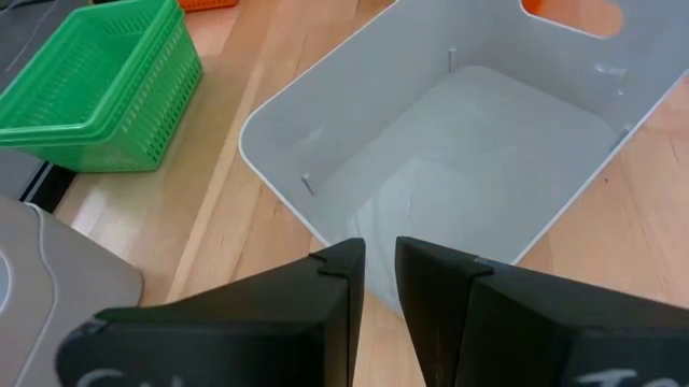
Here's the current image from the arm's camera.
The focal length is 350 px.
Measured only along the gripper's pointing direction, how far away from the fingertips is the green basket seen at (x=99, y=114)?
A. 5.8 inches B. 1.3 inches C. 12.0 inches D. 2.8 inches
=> A. 5.8 inches
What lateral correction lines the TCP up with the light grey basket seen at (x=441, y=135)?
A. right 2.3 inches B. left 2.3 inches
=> A. right 2.3 inches
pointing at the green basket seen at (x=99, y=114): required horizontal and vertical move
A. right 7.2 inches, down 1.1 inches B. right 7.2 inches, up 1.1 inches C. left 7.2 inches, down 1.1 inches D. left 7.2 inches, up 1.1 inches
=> D. left 7.2 inches, up 1.1 inches
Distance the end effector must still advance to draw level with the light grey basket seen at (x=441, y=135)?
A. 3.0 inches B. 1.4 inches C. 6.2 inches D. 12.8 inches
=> C. 6.2 inches
